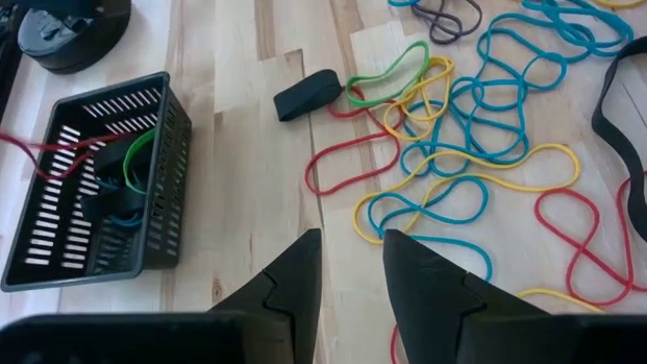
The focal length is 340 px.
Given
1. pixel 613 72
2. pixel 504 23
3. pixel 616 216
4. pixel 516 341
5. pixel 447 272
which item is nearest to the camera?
pixel 516 341

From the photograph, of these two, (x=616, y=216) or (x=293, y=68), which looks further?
(x=293, y=68)

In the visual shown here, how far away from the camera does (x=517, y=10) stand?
0.842ft

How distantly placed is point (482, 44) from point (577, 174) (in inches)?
4.60

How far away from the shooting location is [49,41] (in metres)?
0.361

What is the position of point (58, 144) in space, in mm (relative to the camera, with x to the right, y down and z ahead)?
(-215, -31, 271)

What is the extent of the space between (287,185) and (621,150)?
214 mm

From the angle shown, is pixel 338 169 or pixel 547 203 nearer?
pixel 547 203

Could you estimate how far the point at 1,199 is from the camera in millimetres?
332

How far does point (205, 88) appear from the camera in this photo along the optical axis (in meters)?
0.314

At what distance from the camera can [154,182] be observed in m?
0.226

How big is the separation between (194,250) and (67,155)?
0.448ft

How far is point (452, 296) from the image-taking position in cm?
6.4

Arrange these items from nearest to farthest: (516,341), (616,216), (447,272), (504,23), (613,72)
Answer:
1. (516,341)
2. (447,272)
3. (616,216)
4. (613,72)
5. (504,23)

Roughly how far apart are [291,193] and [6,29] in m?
0.438

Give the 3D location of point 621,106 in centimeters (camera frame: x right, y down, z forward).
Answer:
(18.9, -4.8, 21.2)

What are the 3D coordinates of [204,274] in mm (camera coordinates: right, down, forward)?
(-87, 68, 245)

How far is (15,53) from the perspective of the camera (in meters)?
0.409

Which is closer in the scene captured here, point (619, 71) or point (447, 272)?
point (447, 272)

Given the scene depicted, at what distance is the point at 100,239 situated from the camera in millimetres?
277

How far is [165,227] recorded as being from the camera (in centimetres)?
23.6

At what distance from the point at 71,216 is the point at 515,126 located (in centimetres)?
34.0

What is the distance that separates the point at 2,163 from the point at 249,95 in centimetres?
28.4
